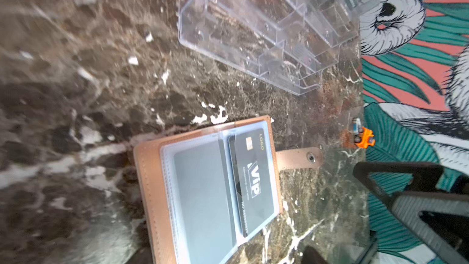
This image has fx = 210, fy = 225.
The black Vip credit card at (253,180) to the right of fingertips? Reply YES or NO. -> YES
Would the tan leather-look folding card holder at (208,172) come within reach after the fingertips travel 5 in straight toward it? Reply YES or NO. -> YES
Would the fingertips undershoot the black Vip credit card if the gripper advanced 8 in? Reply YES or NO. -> NO
